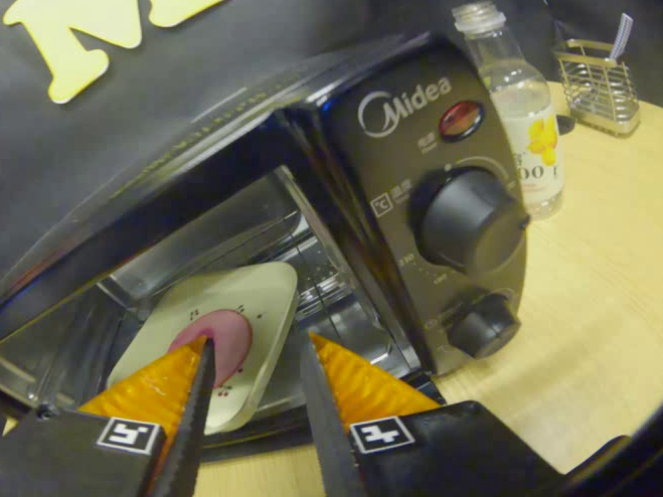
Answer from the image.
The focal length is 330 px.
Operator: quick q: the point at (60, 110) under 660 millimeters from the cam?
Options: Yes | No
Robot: Yes
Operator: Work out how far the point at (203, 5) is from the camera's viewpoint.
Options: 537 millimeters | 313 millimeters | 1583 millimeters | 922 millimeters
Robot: 313 millimeters
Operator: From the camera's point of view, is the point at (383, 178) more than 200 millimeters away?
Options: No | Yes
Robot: No
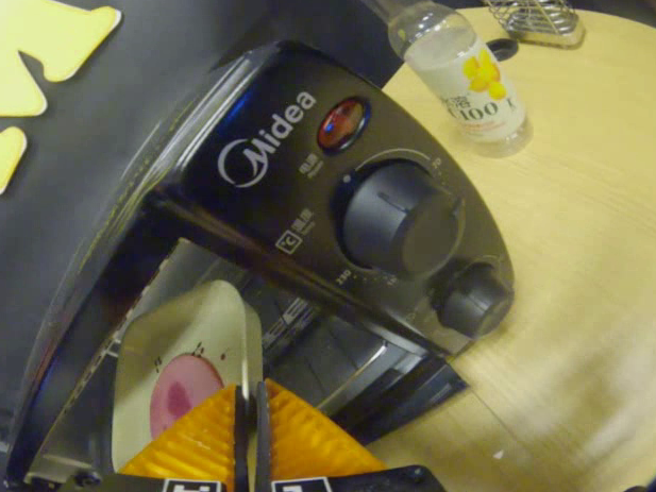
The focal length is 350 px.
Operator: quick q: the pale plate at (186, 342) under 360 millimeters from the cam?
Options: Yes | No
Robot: Yes
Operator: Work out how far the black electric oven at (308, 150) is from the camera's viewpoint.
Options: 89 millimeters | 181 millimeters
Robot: 89 millimeters
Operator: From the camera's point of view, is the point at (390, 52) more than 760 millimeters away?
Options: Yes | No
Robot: No
